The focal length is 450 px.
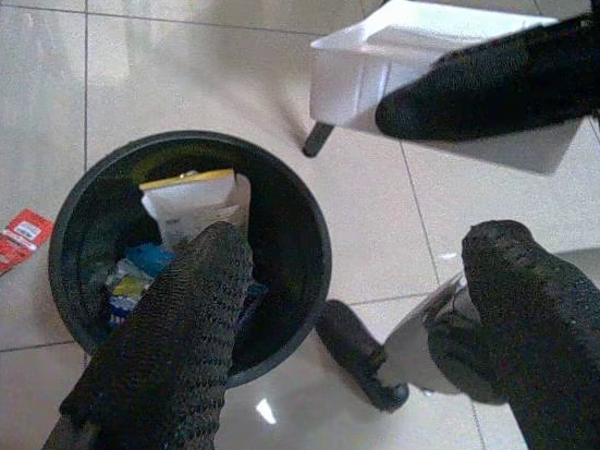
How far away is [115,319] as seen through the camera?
18.12 inches

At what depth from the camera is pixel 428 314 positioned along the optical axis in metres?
0.396

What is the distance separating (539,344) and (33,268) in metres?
0.664

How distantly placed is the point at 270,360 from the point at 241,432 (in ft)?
0.810

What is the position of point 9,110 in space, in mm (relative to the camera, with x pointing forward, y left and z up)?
(665, 428, 169)

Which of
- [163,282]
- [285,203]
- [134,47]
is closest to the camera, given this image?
[163,282]

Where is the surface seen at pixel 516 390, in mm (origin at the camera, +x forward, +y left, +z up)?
(78, -39, -29)

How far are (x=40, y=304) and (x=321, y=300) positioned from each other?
0.392m

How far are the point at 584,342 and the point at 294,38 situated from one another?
34.49 inches

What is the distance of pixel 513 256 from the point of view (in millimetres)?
82

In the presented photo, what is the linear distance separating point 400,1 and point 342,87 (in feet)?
0.423

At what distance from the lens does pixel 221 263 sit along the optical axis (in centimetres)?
8.8

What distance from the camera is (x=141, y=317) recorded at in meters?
0.071

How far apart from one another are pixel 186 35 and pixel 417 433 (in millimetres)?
763

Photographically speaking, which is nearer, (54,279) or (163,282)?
(163,282)

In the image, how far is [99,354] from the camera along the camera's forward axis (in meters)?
0.067

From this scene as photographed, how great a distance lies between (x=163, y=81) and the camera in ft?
2.457

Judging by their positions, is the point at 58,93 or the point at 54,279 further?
the point at 58,93

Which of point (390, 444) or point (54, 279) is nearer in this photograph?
point (54, 279)

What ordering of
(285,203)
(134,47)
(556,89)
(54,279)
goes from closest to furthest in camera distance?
(556,89)
(54,279)
(285,203)
(134,47)

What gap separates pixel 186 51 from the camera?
780mm

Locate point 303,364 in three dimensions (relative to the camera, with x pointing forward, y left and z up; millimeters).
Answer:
(653, -6, -204)

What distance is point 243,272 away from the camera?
10.0cm
